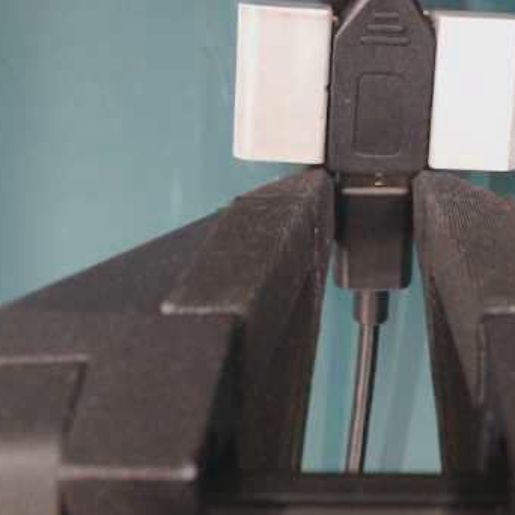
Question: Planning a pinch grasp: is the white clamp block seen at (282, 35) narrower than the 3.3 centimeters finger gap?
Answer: yes

